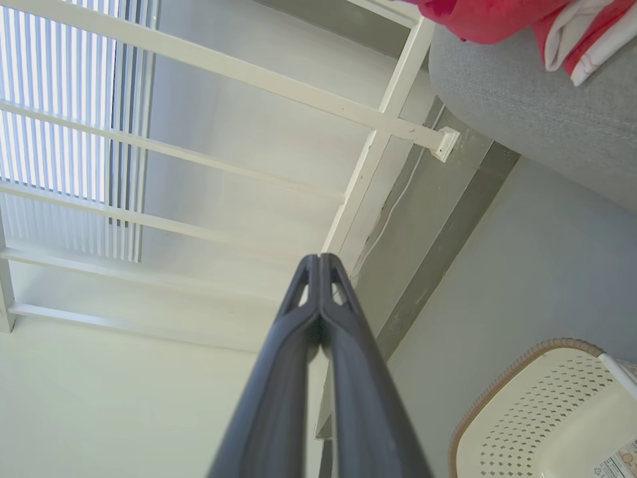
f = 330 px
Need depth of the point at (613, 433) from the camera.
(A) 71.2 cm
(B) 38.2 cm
B
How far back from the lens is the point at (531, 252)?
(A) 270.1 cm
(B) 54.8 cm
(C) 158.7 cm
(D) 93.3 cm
B
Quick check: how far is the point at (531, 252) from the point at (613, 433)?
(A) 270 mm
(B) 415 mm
A
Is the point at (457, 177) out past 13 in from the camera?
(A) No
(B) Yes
B
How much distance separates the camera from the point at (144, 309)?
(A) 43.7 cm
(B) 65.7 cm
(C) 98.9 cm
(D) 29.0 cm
C
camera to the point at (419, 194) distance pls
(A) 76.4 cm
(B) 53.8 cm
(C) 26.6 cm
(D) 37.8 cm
A
